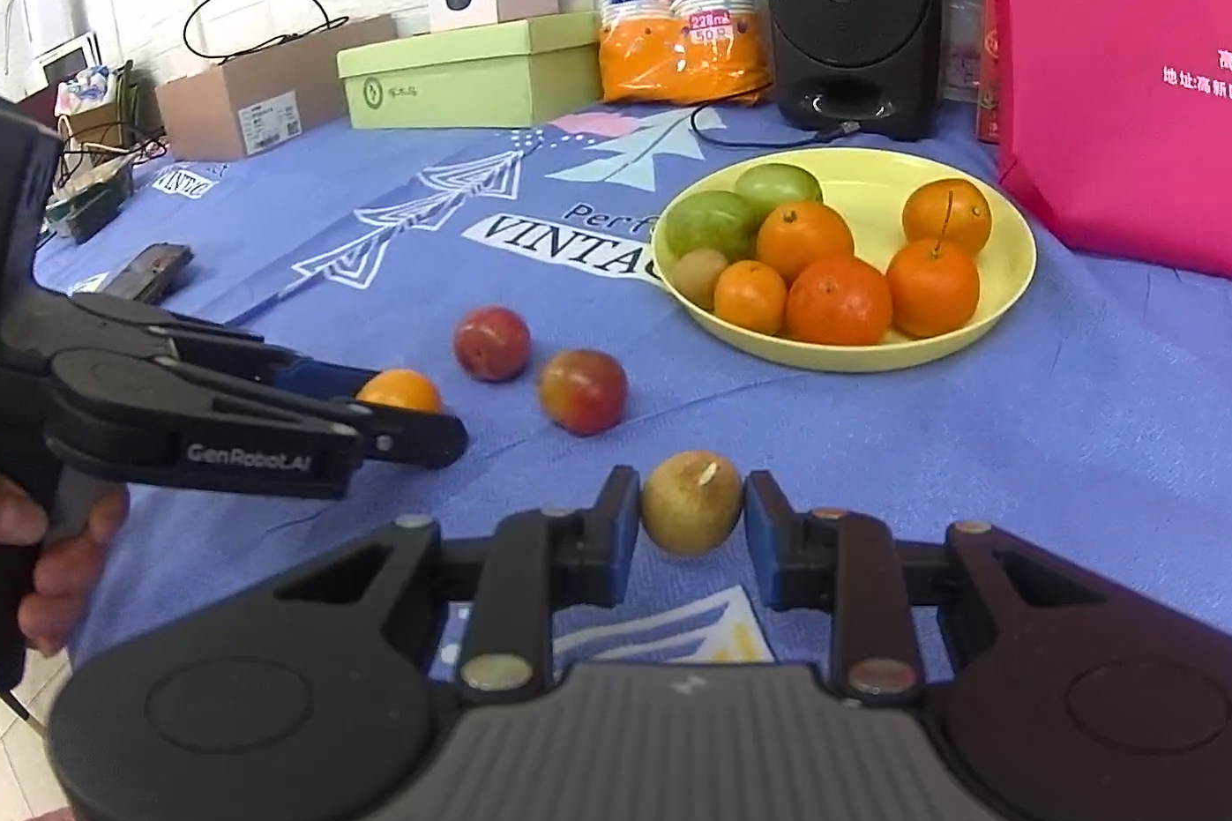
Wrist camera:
1. In a left-right mirrored copy of this photo, which side shows the yellow plate near (869, 186), left or right?
1. left 2. right
1. left
2. Which vertical rule-of-thirds line is the pink bag near (1133, 142) farther from: right or left?
1. left 2. right
1. left
3. To keep the yellow plate near (869, 186) in the shot while discarding one half, right or left, which half goes?
1. left 2. right
1. left
4. Should someone behind the camera, looking the same way, grab the pink bag near (1133, 142) with their right or left hand if they want to reach across their body?
1. left 2. right
1. left
